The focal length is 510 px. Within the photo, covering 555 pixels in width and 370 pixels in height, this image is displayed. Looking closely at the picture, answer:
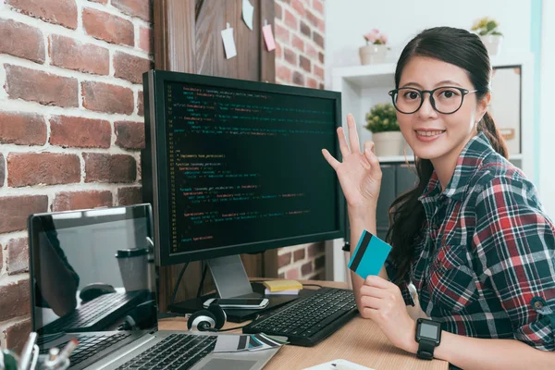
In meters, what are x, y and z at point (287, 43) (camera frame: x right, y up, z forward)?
(0.04, 0.61, 2.19)

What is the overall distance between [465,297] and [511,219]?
0.20 m

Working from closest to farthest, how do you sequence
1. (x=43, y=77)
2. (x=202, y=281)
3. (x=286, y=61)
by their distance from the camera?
(x=43, y=77)
(x=202, y=281)
(x=286, y=61)

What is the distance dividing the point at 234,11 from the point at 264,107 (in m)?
0.58

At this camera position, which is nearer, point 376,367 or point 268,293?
point 376,367

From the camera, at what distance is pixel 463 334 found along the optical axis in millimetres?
1071

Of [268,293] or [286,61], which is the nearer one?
[268,293]

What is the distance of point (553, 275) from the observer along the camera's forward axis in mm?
894

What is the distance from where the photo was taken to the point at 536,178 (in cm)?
238

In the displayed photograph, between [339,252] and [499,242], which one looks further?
[339,252]

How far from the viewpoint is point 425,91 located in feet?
3.69

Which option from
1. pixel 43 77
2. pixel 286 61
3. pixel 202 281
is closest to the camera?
pixel 43 77

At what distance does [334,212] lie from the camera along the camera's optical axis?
58.7 inches

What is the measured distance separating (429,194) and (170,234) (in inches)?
25.3

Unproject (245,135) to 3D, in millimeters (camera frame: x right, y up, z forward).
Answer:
(-78, 121, 1240)

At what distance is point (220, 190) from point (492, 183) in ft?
1.92

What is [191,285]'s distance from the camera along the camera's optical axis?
1.45 metres

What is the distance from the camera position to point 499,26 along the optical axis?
2.43 metres

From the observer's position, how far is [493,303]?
1026mm

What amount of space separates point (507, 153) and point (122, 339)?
1.02 meters

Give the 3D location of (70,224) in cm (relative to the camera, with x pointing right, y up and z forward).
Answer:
(-32, -6, 78)

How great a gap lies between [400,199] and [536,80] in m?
1.41

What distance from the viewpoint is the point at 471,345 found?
94 cm
